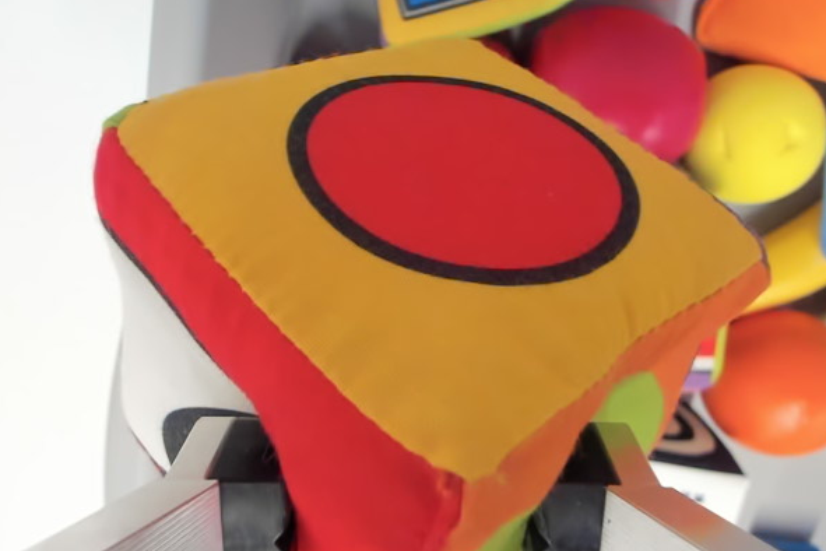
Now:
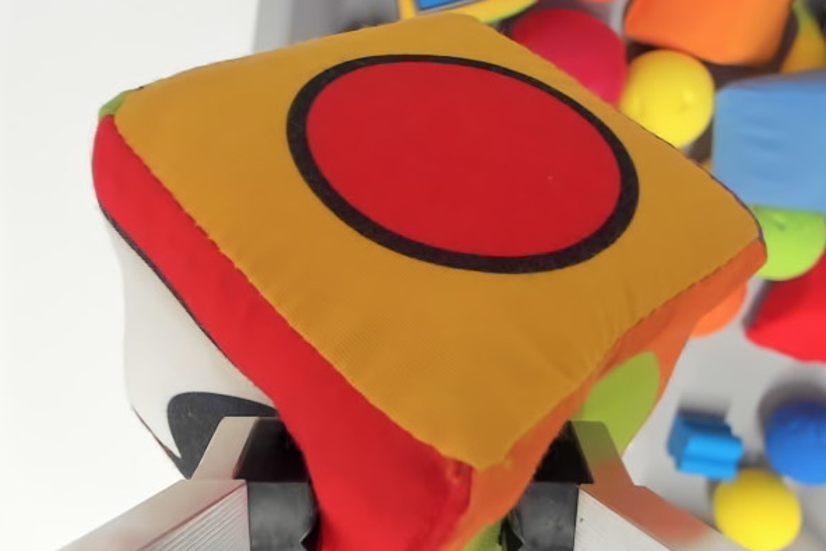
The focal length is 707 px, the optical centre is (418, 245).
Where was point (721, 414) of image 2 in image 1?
[807, 533]
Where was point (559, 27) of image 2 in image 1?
[612, 32]
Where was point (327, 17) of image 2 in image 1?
[281, 18]
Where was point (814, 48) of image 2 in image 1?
out of view
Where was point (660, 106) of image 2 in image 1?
[753, 144]
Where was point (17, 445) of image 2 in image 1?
out of view
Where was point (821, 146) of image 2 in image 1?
out of view
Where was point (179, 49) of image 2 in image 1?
[77, 64]
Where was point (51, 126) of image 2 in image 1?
out of view
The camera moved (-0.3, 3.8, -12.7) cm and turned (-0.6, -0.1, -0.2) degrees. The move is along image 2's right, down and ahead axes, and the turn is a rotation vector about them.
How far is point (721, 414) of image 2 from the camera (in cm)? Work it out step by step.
In image 1: (807, 533)
Lens distortion: small
Without the rotation = (807, 533) rotated by (0.6, 0.1, 0.2) degrees = (806, 526)
Disparity in y = 526 − 414 = 112 px
Pixels from centre = 526 − 245 = 281 px
Depth = (focal length × move down − pixels from centre × move ahead) / disparity = (707 × 3.8 − 281 × (-12.7)) / 112 = (2686.6 − (-3568.7)) / 112 = 6255.3 / 112 = 55.9 cm
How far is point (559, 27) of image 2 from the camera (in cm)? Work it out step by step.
In image 1: (612, 32)
Lens distortion: small
Without the rotation = (612, 32) rotated by (0.6, 0.1, 0.2) degrees = (615, 24)
Disparity in x = 615 − 559 = 56 px
Pixels from centre = 615 − 418 = 197 px
Depth = (focal length × move right − pixels from centre × move ahead) / disparity = (707 × (-0.3) − 197 × (-12.7)) / 56 = (-212.1 − (-2501.9)) / 56 = 2289.8 / 56 = 40.9 cm
